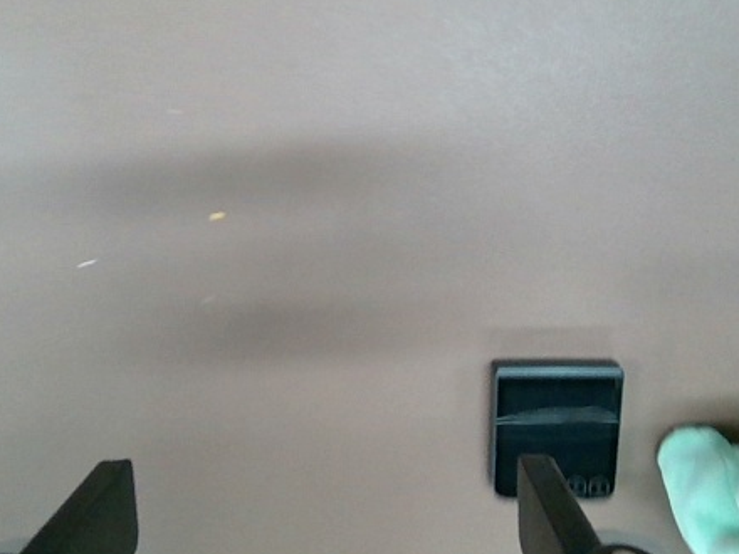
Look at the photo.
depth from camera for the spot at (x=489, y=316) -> 37.7 cm.
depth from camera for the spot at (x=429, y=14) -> 33.4 cm.
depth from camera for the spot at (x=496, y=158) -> 35.3 cm.
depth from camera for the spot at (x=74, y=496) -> 13.3 cm.
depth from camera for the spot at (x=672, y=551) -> 41.1 cm.
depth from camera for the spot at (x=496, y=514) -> 41.0 cm.
